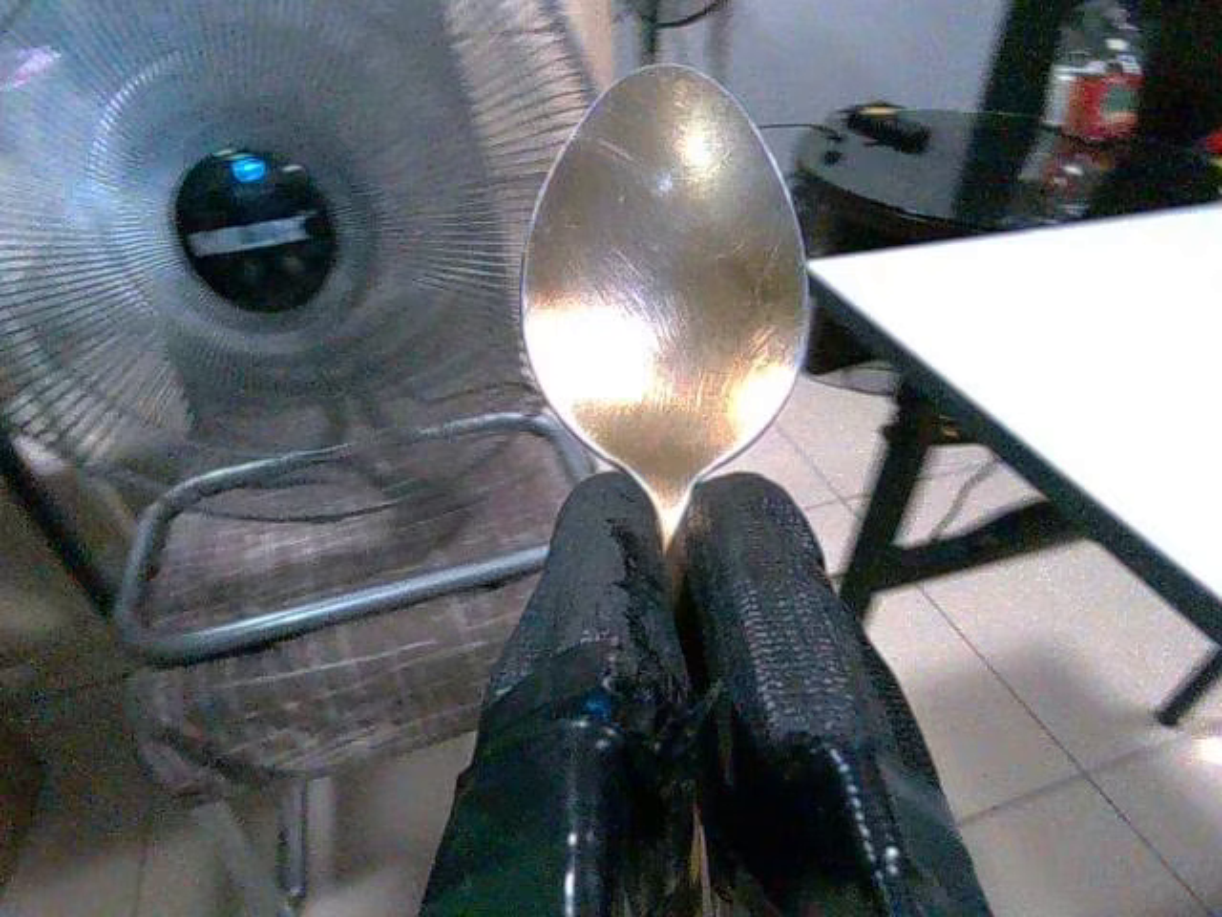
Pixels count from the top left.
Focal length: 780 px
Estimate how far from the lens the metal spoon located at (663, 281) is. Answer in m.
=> 0.11 m
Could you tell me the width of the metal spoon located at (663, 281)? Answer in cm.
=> 4 cm
